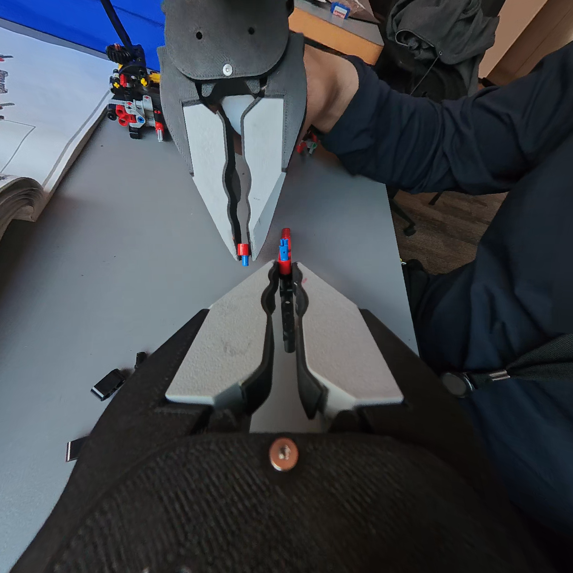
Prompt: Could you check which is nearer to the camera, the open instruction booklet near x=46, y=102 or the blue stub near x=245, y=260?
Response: The blue stub.

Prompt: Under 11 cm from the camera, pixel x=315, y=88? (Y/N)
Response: N.

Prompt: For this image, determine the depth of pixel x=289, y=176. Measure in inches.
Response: 11.2 in.

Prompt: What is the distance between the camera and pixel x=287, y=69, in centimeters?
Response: 14.1 cm.

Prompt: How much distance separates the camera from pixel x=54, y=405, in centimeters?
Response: 12.4 cm.

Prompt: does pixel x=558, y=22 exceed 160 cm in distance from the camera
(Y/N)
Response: Y.

